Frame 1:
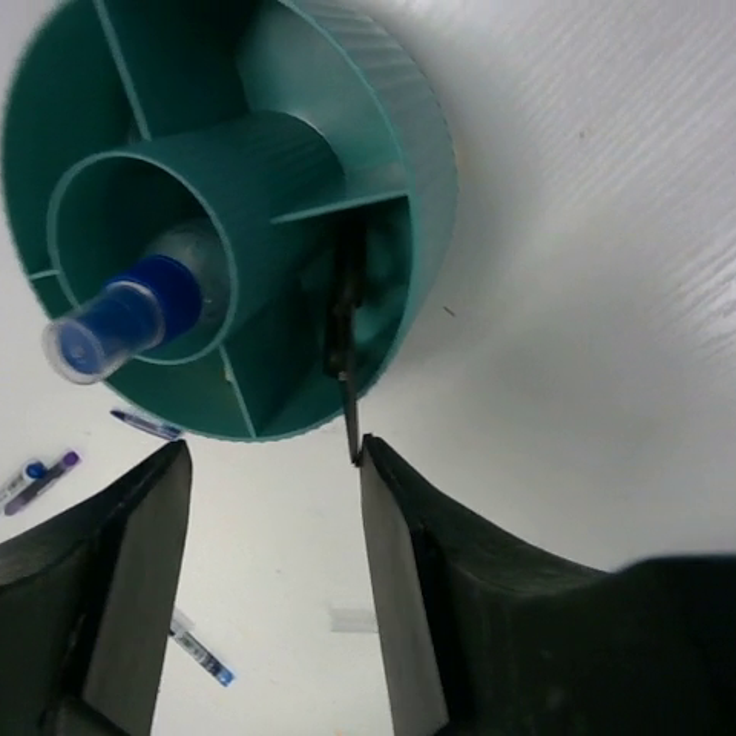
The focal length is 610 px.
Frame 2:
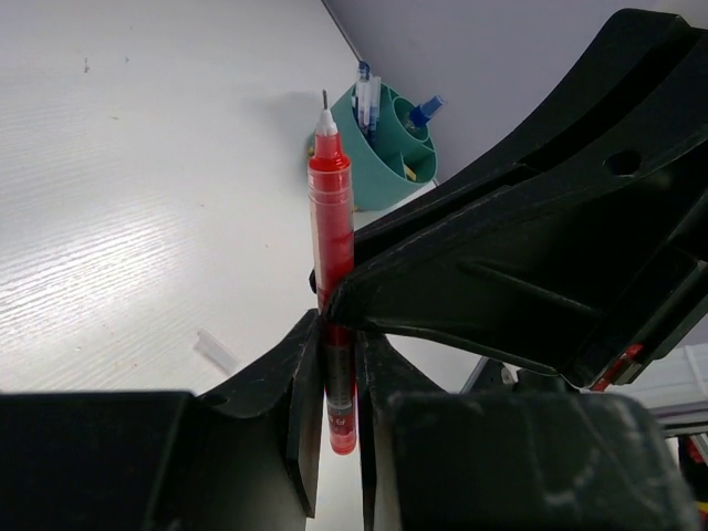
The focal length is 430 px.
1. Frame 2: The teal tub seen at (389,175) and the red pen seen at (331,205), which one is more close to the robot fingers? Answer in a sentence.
Comparing distances from the fingertips to the teal tub seen at (389,175) and to the red pen seen at (331,205), the shorter one belongs to the red pen.
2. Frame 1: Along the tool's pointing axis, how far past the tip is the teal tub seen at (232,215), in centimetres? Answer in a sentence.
Depth-wise, along the approach, the teal tub seen at (232,215) lies in front of the fingers by 5.0 cm.
